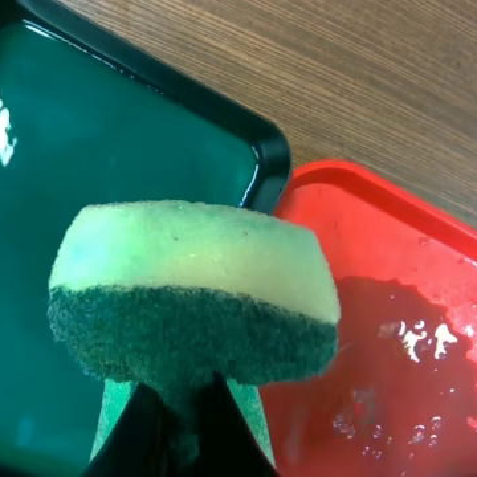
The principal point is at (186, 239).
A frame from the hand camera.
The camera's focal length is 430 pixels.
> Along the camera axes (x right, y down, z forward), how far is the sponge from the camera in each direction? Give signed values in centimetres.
(0.2, 1.0, 8.0)
